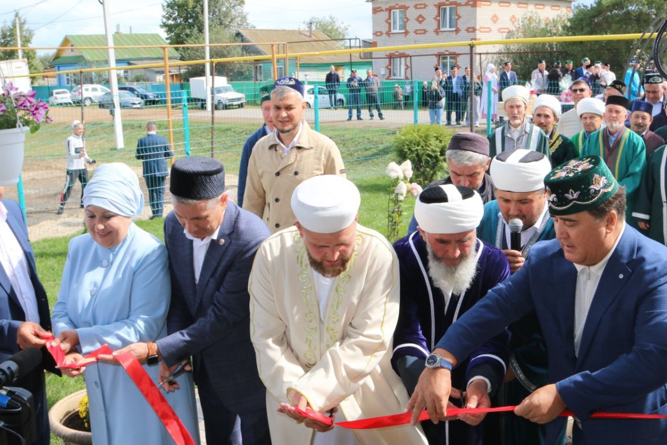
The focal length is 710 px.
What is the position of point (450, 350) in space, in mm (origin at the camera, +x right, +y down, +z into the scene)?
(462, 507, 2791)

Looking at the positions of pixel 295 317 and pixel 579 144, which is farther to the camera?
pixel 579 144

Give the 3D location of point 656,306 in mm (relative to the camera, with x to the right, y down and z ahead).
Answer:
(1118, 289, 2456)

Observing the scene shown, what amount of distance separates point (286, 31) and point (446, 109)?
2375 inches

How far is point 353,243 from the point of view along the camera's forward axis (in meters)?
2.96

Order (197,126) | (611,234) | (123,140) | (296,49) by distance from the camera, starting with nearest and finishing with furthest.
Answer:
(611,234)
(197,126)
(123,140)
(296,49)

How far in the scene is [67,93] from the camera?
3756cm

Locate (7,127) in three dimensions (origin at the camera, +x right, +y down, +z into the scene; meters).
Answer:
(-1.89, -0.55, 4.09)

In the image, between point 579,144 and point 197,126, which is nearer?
point 579,144

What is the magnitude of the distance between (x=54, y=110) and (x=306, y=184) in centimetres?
2523

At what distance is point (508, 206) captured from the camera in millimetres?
3599

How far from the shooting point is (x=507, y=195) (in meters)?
3.58

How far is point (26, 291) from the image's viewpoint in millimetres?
3789

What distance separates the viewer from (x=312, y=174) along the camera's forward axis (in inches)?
214

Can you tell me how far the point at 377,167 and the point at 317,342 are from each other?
41.2 ft

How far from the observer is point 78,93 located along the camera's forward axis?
1092 inches

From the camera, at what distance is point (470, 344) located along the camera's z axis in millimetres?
2798

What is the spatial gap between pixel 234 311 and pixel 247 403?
48 cm

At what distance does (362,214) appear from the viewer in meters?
10.9

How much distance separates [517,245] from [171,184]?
1.70 meters

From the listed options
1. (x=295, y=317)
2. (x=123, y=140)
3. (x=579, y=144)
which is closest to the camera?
(x=295, y=317)

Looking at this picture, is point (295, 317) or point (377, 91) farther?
point (377, 91)

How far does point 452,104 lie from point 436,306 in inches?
544
